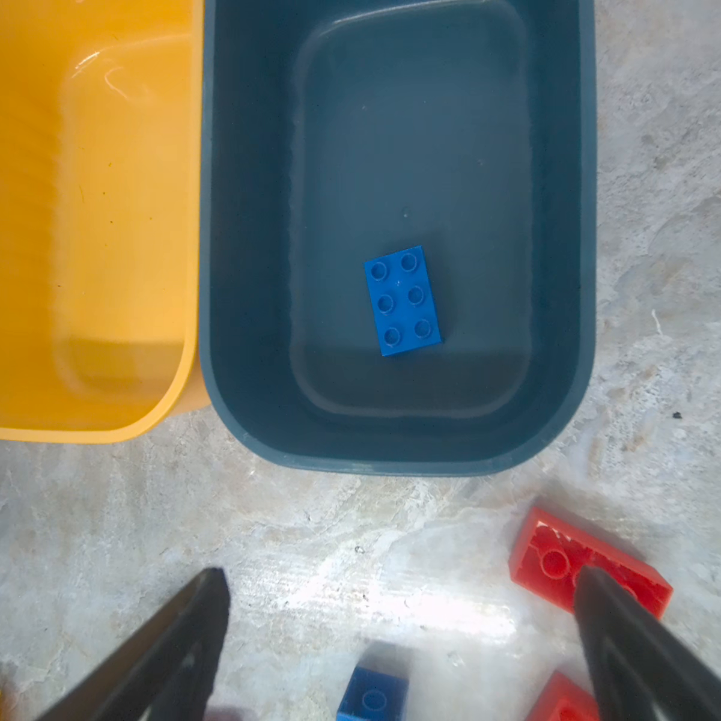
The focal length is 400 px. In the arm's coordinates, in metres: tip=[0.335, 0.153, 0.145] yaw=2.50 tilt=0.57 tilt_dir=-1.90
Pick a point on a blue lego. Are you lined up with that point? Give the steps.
Blue lego: at (405, 321)
Going straight down, the gripper lands at: (446, 473)
Error right in the picture ≈ -0.018 m
Error up in the picture ≈ 0.075 m
Picture right, in the arm's axes = (cos(yaw), sin(yaw)) = (cos(2.50), sin(2.50)) = (-0.801, 0.598)
Picture up, in the arm's axes = (-sin(yaw), cos(yaw)) = (-0.598, -0.801)
Move = error right × picture right + error up × picture up = -0.018 × (-0.801, 0.598) + 0.075 × (-0.598, -0.801) = (-0.030, -0.071) m
Goal = tip + move = (0.335, 0.153) + (-0.030, -0.071) = (0.305, 0.082) m
Distance to move = √((-0.030)² + (-0.071)²) = 0.077 m
Lined up (within 0.02 m)? 0.077 ≥ 0.02, so no
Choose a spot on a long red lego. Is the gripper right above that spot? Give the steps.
Long red lego: at (554, 549)
Going straight down, the gripper lands at: (446, 473)
Error right in the picture ≈ 0.053 m
Error up in the picture ≈ -0.028 m
Picture right, in the arm's axes = (cos(yaw), sin(yaw)) = (cos(2.50), sin(2.50)) = (-0.801, 0.598)
Picture up, in the arm's axes = (-sin(yaw), cos(yaw)) = (-0.598, -0.801)
Move = error right × picture right + error up × picture up = 0.053 × (-0.801, 0.598) + (-0.028) × (-0.598, -0.801) = (-0.026, 0.054) m
Goal = tip + move = (0.335, 0.153) + (-0.026, 0.054) = (0.309, 0.207) m
Distance to move = √((-0.026)² + 0.054²) = 0.060 m
Lined up (within 0.02 m)? 0.060 ≥ 0.02, so no
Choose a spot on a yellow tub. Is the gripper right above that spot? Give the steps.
Yellow tub: at (61, 196)
Going straight down, the gripper lands at: (446, 473)
Error right in the picture ≈ -0.250 m
Error up in the picture ≈ 0.165 m
Picture right, in the arm's axes = (cos(yaw), sin(yaw)) = (cos(2.50), sin(2.50)) = (-0.801, 0.598)
Picture up, in the arm's axes = (-sin(yaw), cos(yaw)) = (-0.598, -0.801)
Move = error right × picture right + error up × picture up = -0.250 × (-0.801, 0.598) + 0.165 × (-0.598, -0.801) = (0.102, -0.282) m
Goal = tip + move = (0.335, 0.153) + (0.102, -0.282) = (0.437, -0.129) m
Distance to move = √(0.102² + (-0.282)²) = 0.300 m
Lined up (within 0.02 m)? 0.300 ≥ 0.02, so no
